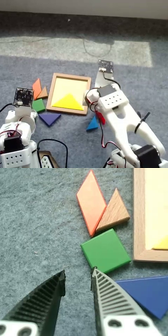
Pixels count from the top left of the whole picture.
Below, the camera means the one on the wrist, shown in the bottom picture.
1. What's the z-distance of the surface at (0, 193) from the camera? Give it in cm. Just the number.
19.4
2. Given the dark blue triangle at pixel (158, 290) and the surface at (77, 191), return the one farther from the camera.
surface at (77, 191)
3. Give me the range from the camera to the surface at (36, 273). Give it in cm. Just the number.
16.3
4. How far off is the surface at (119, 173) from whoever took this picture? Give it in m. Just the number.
0.173
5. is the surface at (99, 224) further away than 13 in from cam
no
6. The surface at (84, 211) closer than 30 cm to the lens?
yes
